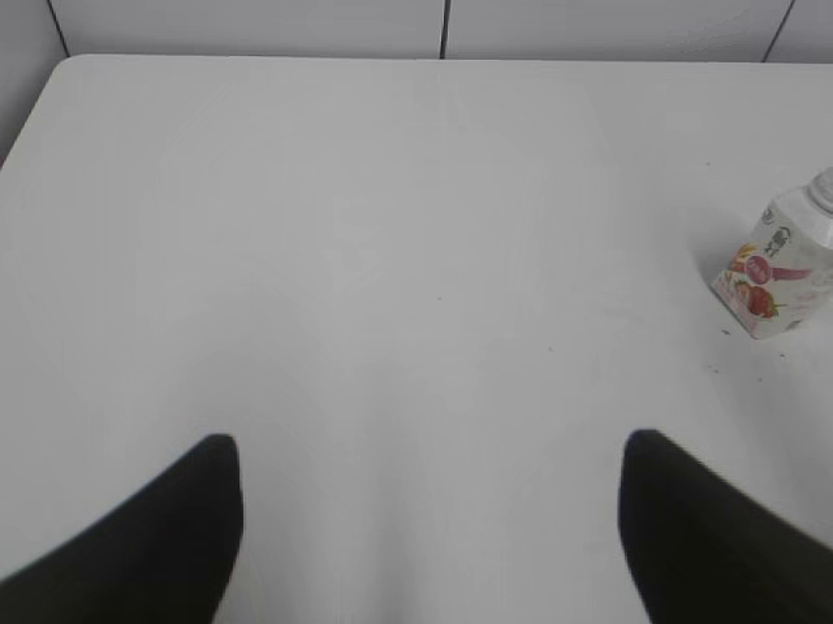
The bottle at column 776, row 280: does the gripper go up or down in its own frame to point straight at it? down
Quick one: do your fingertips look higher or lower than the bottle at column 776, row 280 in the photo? lower
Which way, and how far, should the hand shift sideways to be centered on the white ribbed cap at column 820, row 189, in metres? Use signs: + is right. 0.236
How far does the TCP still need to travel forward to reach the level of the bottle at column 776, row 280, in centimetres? 28.5
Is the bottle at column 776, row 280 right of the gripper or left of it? right
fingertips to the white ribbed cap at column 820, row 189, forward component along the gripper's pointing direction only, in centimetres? 28.4
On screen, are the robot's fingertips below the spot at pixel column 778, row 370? yes
